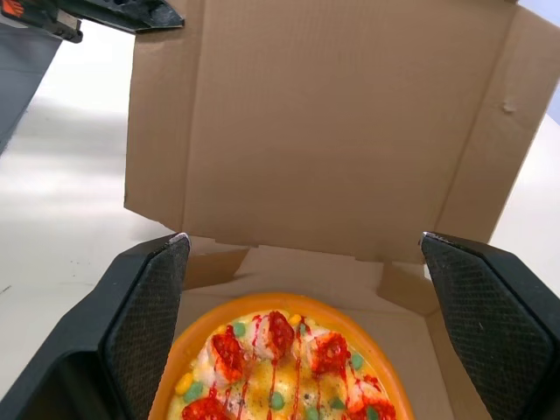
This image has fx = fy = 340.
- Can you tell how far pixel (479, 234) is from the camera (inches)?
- 9.3 inches
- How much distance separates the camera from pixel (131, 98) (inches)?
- 8.0 inches
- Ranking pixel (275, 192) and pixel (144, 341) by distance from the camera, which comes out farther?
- pixel (275, 192)
